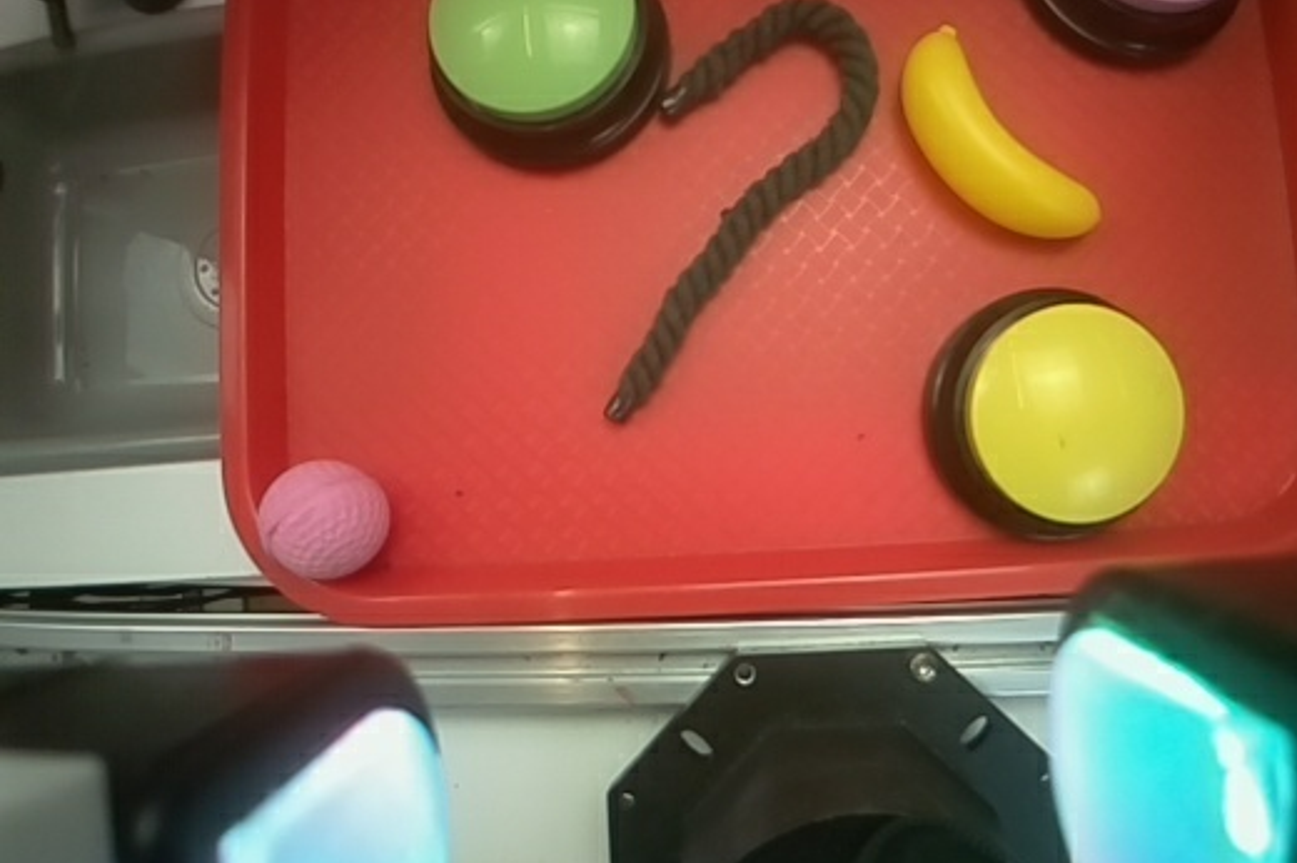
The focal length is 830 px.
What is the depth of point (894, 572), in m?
0.291
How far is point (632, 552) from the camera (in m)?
0.301
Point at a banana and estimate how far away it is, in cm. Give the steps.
Pixel: (988, 138)
Endpoints: (909, 58), (1059, 238)
Size in the image = √((1059 − 909)² + (238 − 58)²) = 234 px
True size ≈ 8.3 cm
Depth = focal length × true size / size in the image = 830 × 8.3 / 234 = 29.4 cm
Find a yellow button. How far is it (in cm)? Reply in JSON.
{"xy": [1068, 412], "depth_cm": 27.2}
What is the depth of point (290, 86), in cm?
31.1
